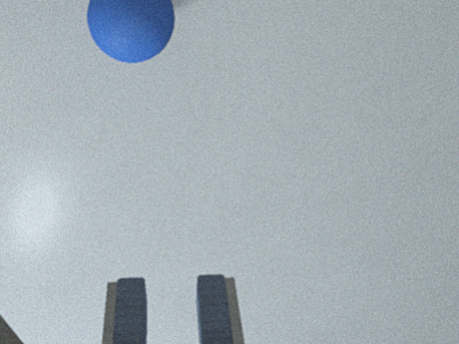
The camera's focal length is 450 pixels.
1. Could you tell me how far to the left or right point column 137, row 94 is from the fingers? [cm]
Looks like 1.4 cm left.
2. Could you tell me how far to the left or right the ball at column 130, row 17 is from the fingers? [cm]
Looks like 1.2 cm left.
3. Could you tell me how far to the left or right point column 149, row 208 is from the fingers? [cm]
Looks like 1.1 cm left.
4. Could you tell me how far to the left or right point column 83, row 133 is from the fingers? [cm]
Looks like 4.4 cm left.
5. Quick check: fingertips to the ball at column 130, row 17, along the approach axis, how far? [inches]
About 3.5 in.
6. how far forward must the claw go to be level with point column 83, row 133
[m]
Looks like 0.121 m.
